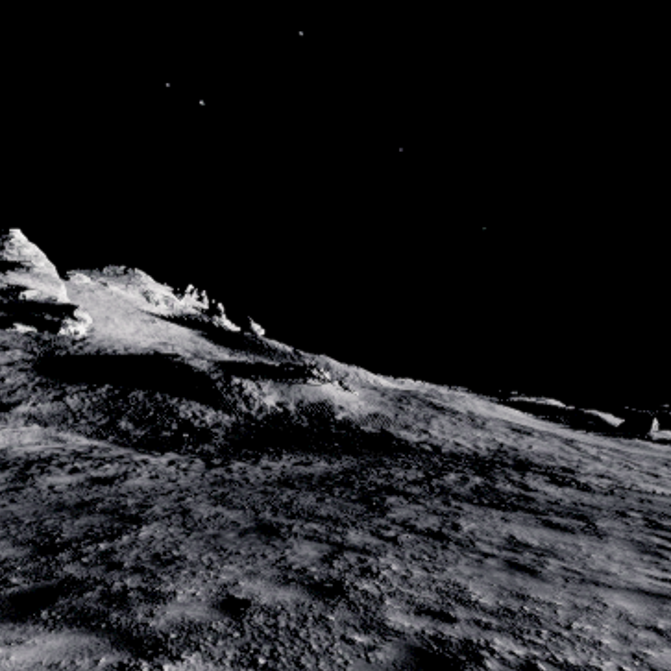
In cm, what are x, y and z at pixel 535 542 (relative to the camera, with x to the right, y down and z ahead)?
(349, 364, 983)

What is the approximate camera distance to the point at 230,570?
7.21 metres

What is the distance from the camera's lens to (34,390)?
3482cm

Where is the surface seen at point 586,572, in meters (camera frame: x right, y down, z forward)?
(3.55, 3.36, 7.87)

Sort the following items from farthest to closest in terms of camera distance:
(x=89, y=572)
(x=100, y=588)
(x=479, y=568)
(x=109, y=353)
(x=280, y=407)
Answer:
(x=109, y=353) → (x=280, y=407) → (x=479, y=568) → (x=89, y=572) → (x=100, y=588)

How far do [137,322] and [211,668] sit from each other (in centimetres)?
7352

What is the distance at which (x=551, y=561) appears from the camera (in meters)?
8.50

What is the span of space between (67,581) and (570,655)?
5345 millimetres

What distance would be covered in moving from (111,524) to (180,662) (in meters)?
6.11

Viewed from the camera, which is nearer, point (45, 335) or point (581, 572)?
point (581, 572)

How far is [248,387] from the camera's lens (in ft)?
136

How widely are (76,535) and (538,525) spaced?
8.29 metres

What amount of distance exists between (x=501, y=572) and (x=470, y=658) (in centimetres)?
335

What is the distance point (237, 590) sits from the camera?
637 cm

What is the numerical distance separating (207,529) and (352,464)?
1221 cm

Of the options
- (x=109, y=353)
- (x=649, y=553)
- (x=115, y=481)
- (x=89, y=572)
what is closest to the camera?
(x=89, y=572)

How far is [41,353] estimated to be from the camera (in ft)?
157

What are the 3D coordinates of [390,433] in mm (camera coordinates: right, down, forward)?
(3302, 5750, 33380)

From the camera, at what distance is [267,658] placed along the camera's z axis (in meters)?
4.56

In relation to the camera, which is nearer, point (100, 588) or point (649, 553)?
point (100, 588)

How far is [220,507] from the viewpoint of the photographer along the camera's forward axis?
39.1 ft

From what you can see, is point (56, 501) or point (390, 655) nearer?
point (390, 655)

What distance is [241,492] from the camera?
45.6 ft
